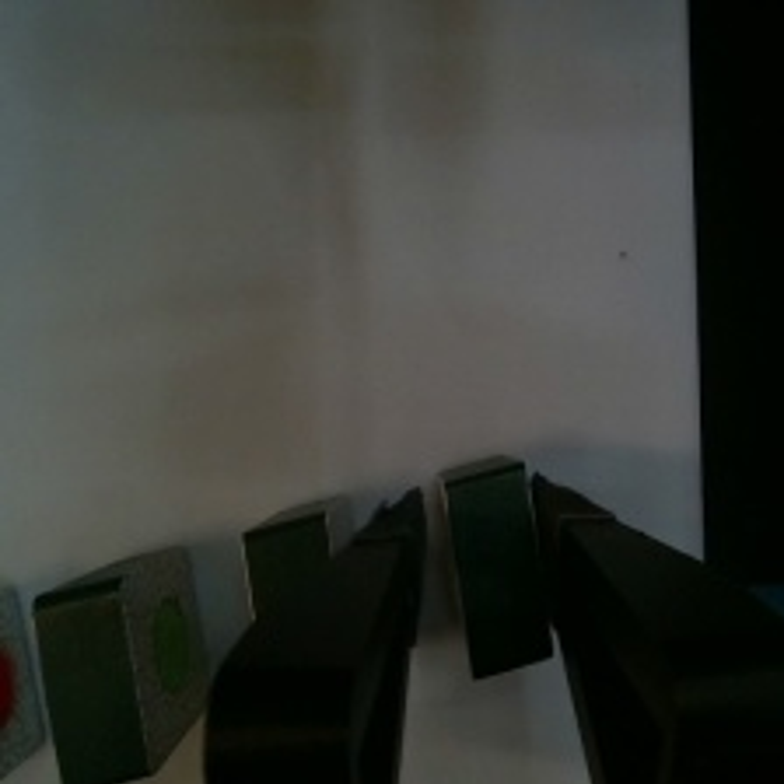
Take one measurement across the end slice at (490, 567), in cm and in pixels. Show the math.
Physical size: about 1.9 cm
Edges: (455, 573), (538, 560)
Size in pixels = sqrt((538 - 455)^2 + (573 - 560)^2) = 84 px
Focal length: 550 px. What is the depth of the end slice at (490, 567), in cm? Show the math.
Distance = focal length * physical size / size in pixels = 550 * 1.9 / 84 = 12.4 cm
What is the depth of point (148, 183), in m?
0.161
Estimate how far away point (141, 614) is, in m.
0.134
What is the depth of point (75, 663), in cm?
12.6
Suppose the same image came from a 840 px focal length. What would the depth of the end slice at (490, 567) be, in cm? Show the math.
Distance = focal length * physical size / size in pixels = 840 * 1.9 / 84 = 19.0 cm
